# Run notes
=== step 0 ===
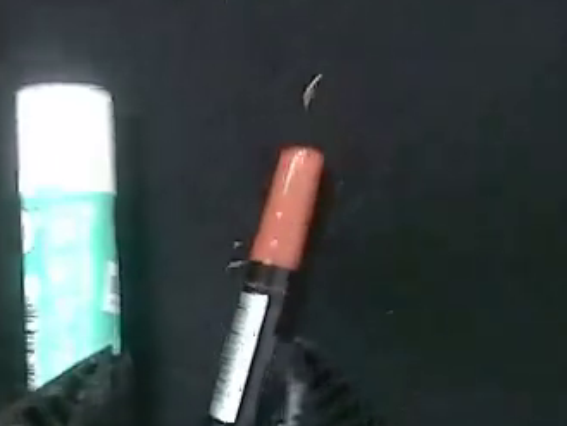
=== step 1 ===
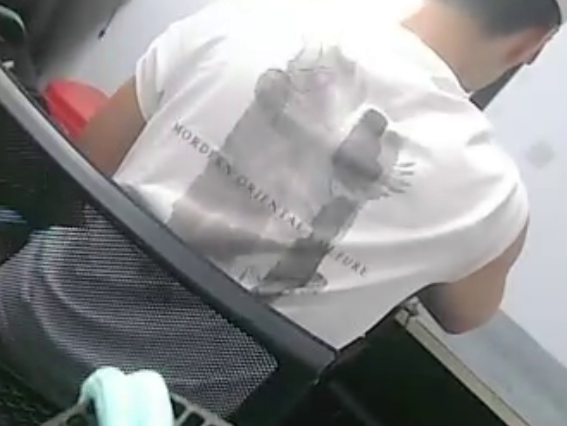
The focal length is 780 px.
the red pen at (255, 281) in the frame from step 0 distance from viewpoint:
173mm
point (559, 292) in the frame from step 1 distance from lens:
1793mm
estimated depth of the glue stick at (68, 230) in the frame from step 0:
161mm
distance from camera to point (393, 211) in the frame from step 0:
181mm
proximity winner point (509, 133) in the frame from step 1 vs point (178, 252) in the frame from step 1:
point (178, 252) in the frame from step 1
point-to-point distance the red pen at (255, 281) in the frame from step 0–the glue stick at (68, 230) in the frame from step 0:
43mm
